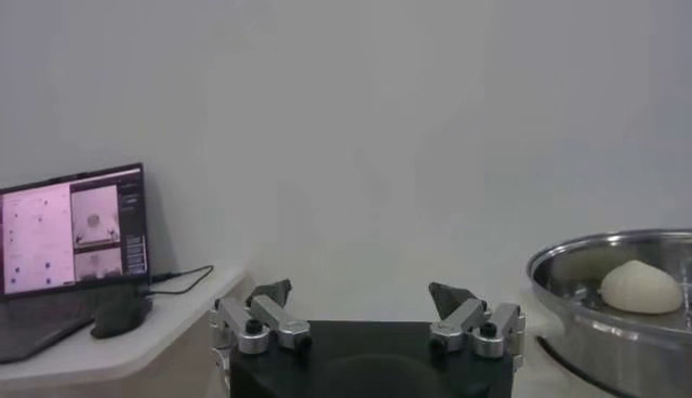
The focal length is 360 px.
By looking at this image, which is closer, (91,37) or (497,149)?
(497,149)

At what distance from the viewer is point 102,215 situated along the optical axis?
0.72m

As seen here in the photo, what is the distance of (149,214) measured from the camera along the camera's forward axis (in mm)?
759

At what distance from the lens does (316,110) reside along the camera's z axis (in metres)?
0.69

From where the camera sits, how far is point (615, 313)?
1.488 ft

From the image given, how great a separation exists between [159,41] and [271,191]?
379 millimetres

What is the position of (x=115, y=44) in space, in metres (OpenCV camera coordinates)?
(-0.479, -0.320, 0.724)

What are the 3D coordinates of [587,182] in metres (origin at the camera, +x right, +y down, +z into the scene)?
(0.438, -0.033, 0.644)

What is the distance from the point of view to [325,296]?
72.8cm

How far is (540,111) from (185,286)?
0.73 meters

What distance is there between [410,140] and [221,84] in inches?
15.40

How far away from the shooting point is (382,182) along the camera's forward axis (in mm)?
691

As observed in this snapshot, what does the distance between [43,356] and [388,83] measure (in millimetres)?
672

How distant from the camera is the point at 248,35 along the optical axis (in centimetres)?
69.1

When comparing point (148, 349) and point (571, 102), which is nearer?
point (148, 349)

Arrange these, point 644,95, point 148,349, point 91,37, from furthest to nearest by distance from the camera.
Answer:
point 91,37 → point 644,95 → point 148,349

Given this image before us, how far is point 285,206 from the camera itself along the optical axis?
72.0cm
